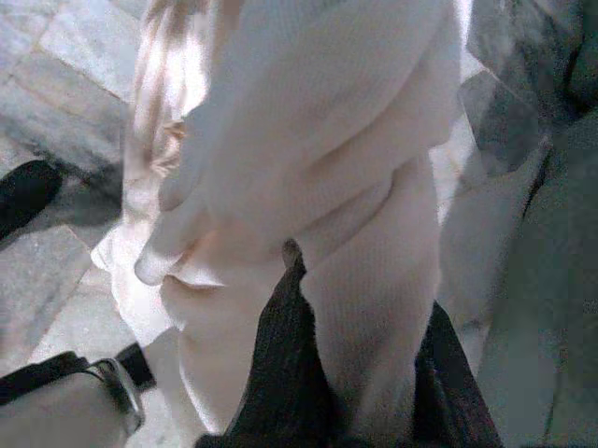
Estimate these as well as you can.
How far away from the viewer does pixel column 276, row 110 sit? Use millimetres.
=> 66
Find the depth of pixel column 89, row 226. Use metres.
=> 0.60
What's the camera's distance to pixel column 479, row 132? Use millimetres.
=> 843
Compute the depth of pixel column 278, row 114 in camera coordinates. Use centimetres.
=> 7
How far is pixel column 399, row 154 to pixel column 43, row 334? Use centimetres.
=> 67
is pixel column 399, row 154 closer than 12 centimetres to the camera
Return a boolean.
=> True
